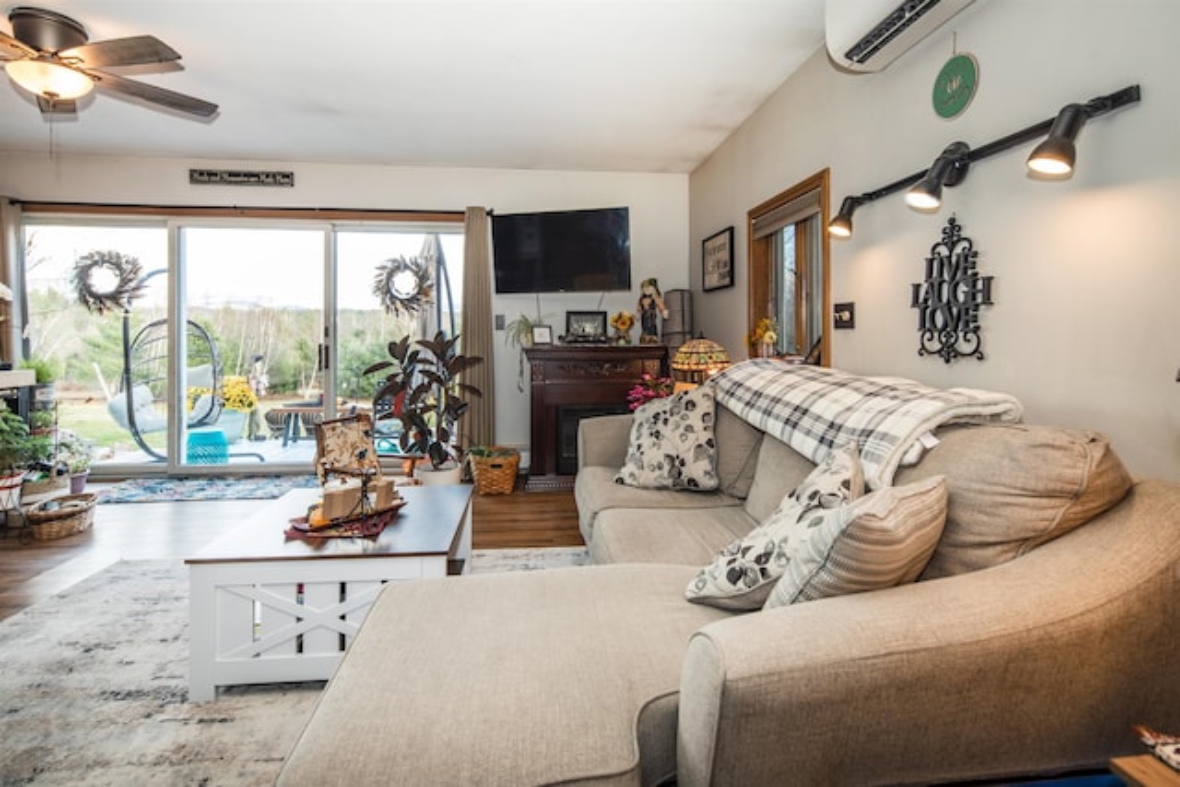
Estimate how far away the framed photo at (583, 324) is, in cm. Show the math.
Edges: (565, 326), (607, 326)
True size ≈ 35.8 cm
Size in the image = 607 − 565 = 42 px
Focal length ≈ 620 px
Distance from the camera = focal length × true size ÷ size in the image = 620 × 35.8 ÷ 42 = 528.5 cm
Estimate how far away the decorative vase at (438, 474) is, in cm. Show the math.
Edges: (413, 471), (461, 475)
True size ≈ 34.1 cm
Size in the image = √((461 − 413)² + (475 − 471)²) = 48 px
Distance from the camera = focal length × true size ÷ size in the image = 620 × 34.1 ÷ 48 = 440.5 cm
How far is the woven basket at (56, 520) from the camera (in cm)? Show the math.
Edges: (24, 523), (95, 509)
True size ≈ 39.8 cm
Size in the image = √((95 − 24)² + (523 − 509)²) = 72 px
Distance from the camera = focal length × true size ÷ size in the image = 620 × 39.8 ÷ 72 = 342.7 cm
